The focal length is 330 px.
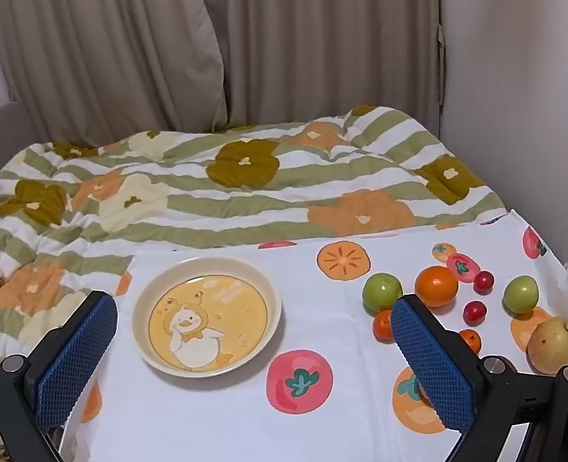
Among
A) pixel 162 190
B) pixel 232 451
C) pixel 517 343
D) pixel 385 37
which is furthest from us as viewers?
pixel 385 37

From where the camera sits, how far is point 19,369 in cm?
5.8

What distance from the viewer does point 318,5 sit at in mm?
1108

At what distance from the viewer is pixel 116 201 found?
3.218 feet

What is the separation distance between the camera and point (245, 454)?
27.5 centimetres

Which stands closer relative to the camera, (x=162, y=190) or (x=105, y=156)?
(x=162, y=190)

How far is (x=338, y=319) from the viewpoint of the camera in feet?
1.34

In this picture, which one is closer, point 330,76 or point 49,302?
point 49,302

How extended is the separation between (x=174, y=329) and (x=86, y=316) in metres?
0.34

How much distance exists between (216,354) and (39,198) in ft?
3.32

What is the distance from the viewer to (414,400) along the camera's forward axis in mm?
307

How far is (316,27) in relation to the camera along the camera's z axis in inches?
45.96

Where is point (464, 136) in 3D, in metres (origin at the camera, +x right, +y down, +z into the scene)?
(0.822, -0.401, 1.252)

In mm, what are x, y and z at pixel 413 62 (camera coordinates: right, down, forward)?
(635, -777, 1305)

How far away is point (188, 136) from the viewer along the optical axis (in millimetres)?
1247

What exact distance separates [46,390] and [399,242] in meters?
0.52

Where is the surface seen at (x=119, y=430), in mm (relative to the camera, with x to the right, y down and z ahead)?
(-180, 235, 285)

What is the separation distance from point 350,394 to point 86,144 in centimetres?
162.3

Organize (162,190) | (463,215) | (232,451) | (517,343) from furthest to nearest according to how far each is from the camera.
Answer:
(162,190) → (463,215) → (517,343) → (232,451)

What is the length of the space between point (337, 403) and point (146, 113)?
1386 mm

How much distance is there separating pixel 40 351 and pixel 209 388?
308 mm

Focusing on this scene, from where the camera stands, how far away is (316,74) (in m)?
1.31

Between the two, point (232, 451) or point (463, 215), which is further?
point (463, 215)
